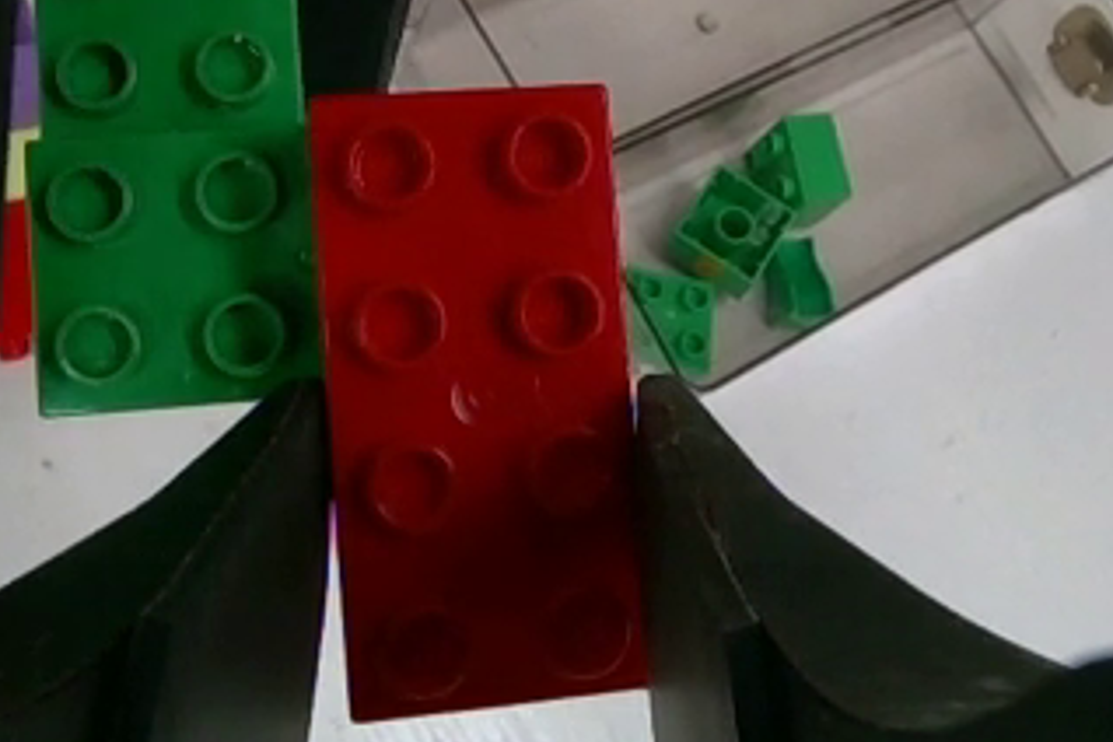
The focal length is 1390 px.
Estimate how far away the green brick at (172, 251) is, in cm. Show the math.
Physical span ≈ 3.0 cm
Edge pixels: (166, 138), (181, 403)
Span in pixels = √((181 − 166)² + (403 − 138)²) = 265 px
Depth = focal length × physical span ÷ span in pixels = 1390 × 3.0 ÷ 265 = 15.7 cm
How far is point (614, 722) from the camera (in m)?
0.419
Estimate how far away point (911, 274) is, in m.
0.505
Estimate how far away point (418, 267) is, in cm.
14.2
